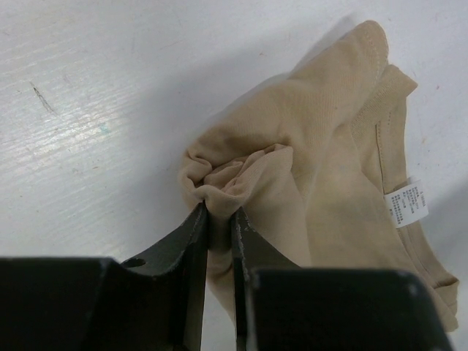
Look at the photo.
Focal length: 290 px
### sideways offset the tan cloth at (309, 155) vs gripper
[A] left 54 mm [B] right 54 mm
B

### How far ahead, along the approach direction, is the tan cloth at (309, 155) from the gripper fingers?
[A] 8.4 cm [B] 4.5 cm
B

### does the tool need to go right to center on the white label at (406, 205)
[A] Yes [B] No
A

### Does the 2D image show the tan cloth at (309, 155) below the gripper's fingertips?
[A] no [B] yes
A

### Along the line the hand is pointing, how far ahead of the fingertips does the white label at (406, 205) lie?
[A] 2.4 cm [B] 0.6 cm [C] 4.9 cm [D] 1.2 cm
C

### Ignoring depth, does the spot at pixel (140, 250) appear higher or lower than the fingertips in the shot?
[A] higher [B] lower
B

